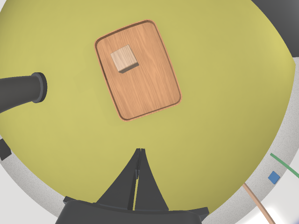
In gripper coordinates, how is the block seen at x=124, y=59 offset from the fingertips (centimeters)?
3.6 cm to the left, then 11.2 cm up, then 10.0 cm forward
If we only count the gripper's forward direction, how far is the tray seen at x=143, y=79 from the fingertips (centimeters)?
13.7 cm
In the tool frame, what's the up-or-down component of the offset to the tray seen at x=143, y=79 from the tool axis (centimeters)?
7.4 cm up
